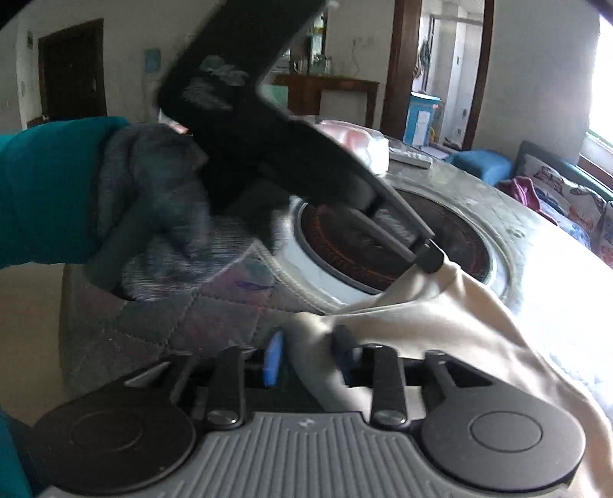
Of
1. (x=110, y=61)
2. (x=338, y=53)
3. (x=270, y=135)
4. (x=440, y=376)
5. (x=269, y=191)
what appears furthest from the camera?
(x=110, y=61)

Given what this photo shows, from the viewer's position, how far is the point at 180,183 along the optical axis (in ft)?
0.339

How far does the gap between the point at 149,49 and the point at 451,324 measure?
4667 millimetres

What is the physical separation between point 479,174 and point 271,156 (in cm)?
127.4

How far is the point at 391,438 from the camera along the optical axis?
0.053 metres

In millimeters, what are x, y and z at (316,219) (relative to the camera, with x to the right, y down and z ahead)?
(10, -53, 314)

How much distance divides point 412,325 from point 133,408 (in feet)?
0.433

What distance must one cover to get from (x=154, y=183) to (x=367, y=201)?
84mm

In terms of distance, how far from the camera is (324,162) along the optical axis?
90 mm

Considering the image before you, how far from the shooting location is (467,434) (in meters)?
0.049

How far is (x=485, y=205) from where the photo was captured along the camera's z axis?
39.2 centimetres

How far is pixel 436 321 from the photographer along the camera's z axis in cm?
14.1

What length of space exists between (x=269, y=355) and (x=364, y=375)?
3.2 cm

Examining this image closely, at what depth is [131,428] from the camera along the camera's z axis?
4.9cm

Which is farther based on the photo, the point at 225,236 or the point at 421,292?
the point at 421,292

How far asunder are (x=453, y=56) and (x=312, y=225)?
436.8 cm

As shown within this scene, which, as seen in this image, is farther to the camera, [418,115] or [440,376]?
[418,115]

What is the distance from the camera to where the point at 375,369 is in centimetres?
7.9

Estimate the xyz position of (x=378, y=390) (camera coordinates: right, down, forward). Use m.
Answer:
(0.019, 0.033, 0.070)

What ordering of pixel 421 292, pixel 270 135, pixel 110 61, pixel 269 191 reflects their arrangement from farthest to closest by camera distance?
pixel 110 61 → pixel 421 292 → pixel 269 191 → pixel 270 135

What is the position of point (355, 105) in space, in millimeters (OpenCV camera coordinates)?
(444, -1462, 2272)

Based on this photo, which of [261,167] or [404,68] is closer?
[261,167]

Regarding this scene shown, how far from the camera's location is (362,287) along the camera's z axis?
0.766 feet
